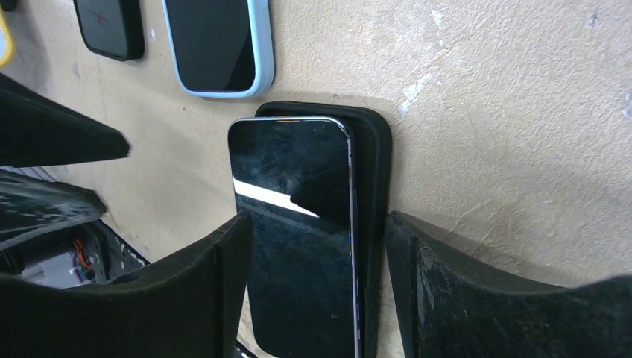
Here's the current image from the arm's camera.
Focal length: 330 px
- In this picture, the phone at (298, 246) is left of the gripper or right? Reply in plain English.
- Looks like left.
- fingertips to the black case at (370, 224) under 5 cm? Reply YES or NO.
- YES
